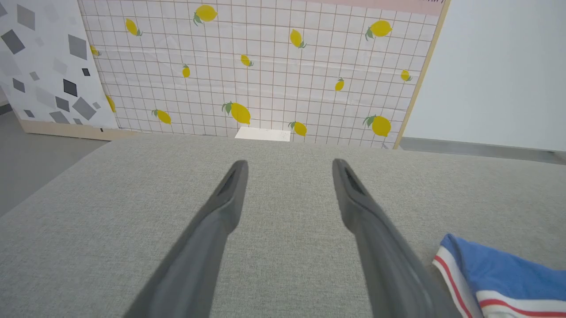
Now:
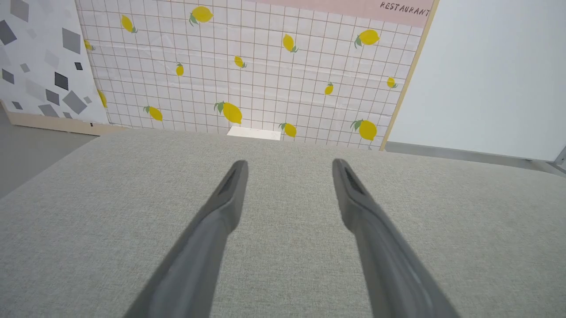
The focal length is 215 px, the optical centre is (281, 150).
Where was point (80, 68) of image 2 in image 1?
[88, 74]
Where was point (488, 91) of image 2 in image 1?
[508, 81]
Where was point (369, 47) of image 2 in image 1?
[381, 38]
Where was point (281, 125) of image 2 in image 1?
[290, 124]
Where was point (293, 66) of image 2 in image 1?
[302, 62]
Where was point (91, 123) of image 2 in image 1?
[101, 129]
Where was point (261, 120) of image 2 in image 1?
[270, 119]
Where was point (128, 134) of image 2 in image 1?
[133, 141]
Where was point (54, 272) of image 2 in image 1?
[54, 299]
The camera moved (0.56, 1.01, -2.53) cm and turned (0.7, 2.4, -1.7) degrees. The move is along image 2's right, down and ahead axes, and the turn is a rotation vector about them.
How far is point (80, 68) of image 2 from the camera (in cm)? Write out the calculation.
In image 1: (88, 74)
Lens distortion: too large to triangulate
Depth ≈ 84.1 cm
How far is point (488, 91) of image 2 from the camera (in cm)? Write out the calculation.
In image 1: (508, 81)
Lens distortion: too large to triangulate
Depth ≈ 100.2 cm
